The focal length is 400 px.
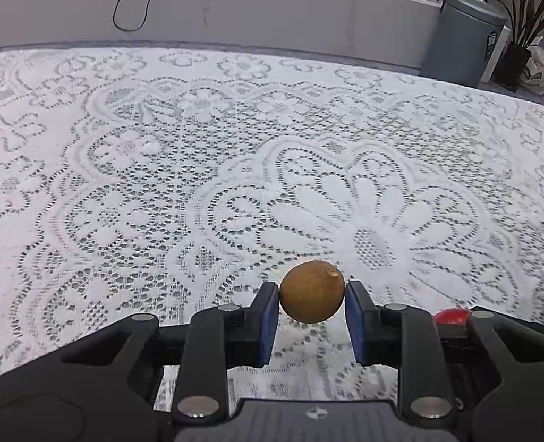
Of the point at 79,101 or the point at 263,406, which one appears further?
the point at 79,101

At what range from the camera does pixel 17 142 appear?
0.941 ft

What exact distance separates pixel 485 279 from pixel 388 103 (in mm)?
234

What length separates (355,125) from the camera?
36.8cm

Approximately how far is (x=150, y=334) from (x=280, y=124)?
285 millimetres

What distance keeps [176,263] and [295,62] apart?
12.53 inches

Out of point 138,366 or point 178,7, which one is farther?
point 178,7

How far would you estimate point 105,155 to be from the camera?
0.952ft

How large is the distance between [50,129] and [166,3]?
1.206 m

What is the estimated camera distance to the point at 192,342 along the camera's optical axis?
90mm

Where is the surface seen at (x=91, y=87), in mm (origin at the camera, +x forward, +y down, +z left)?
(356, -130, 186)

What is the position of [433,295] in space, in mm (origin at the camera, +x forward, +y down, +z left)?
(242, 50, -104)

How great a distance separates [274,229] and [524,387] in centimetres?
21.2

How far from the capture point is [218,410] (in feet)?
0.211

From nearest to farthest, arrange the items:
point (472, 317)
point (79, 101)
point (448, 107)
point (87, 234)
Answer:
point (472, 317) → point (87, 234) → point (79, 101) → point (448, 107)

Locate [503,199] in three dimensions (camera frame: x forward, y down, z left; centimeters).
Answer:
(32.4, -1.8, -21.4)

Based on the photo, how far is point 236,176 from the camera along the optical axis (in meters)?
0.295

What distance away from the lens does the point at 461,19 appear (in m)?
1.196

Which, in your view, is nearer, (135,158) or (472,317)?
(472,317)

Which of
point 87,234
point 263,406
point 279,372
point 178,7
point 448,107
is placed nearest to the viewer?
point 263,406

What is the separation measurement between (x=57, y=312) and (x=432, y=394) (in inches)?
7.99

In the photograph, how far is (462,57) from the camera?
128.5cm

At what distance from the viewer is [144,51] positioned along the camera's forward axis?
42.5 cm
